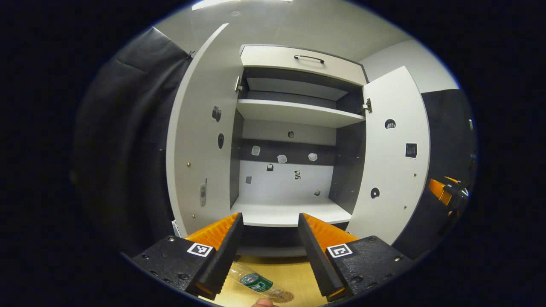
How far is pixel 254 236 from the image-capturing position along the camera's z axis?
0.514m

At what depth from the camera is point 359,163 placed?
0.439 m

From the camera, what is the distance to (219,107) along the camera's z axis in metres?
0.259

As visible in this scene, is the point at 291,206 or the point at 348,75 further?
the point at 291,206

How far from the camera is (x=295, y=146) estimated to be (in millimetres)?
655

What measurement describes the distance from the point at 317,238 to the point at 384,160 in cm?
36.7

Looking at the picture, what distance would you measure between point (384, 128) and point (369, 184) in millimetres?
210

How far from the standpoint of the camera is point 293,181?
0.655 m

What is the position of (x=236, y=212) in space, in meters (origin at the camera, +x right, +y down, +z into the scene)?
(-0.131, 0.237, 0.450)

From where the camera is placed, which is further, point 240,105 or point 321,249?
point 240,105

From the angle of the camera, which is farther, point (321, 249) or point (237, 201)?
point (237, 201)

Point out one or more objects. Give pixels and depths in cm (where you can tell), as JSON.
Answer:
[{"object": "coaster", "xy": [291, 296]}, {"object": "wooden table", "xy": [298, 272]}, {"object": "cabinet", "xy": [298, 64], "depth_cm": 36.4}, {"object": "clear bottle", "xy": [254, 282]}]

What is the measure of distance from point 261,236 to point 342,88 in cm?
81.6

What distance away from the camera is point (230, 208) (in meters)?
0.473

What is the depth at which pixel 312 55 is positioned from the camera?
363mm

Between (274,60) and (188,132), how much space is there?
0.408m

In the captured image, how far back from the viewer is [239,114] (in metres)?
0.527

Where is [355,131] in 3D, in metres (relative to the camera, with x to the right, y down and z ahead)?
(0.345, -0.113, 0.487)
